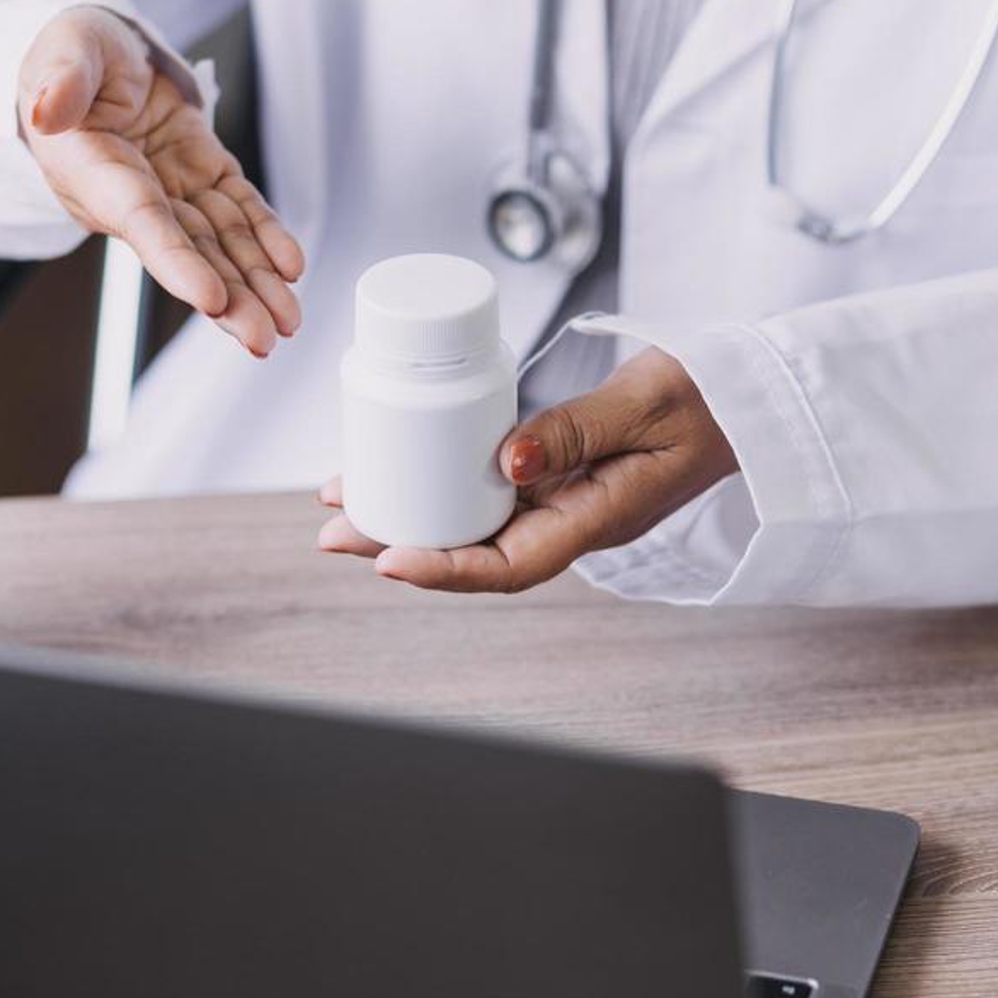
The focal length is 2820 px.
Tell me the distance from the viewpoint to the white pill bottle at [426, 404]. Round it. Answer: The camera is 81 cm from the white pill bottle at [426, 404].
How much distance separates the camera from the spot at pixel [707, 135]? Round it. Answer: About 120 cm.
I'd like to know the distance between the spot at pixel [678, 891] and the bottle cap at [426, 309]. Round it. Answer: About 22 cm apart.
Is the spot at pixel [474, 772] nearer to the camera than the bottle cap at [426, 309], or the other way round? Answer: Going with the spot at pixel [474, 772].
Looking at this photo, what's the depth of the spot at pixel [678, 891]? Round it. Answer: 64 cm or so.
The spot at pixel [142, 837] — depth? Round it. Answer: Somewhere near 66 cm.
How far apart, point to point, are the white pill bottle at [426, 404] and the spot at pixel [707, 135]? Round it. Answer: Roughly 43 cm in a straight line.
